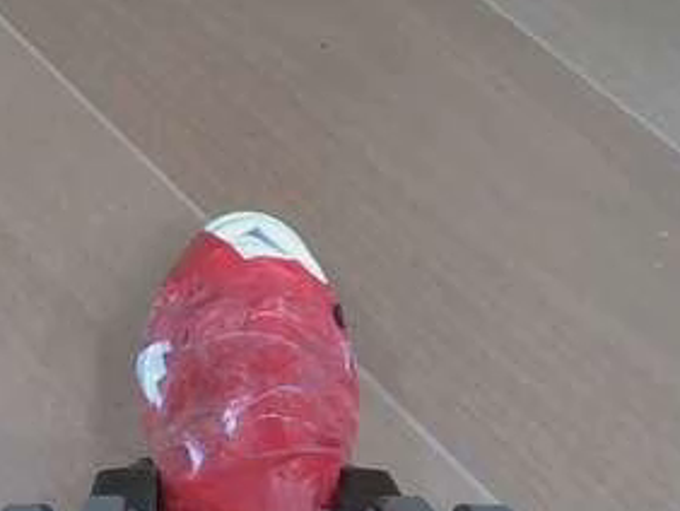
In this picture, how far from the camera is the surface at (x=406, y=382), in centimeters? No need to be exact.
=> Somewhere near 26 cm.
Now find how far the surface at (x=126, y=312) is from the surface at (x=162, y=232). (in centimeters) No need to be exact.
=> Roughly 3 cm in a straight line.
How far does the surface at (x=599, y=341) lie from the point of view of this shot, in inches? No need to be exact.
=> About 11 in.
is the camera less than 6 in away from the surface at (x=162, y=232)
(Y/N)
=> N.
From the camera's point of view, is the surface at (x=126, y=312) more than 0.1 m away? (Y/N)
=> Y.
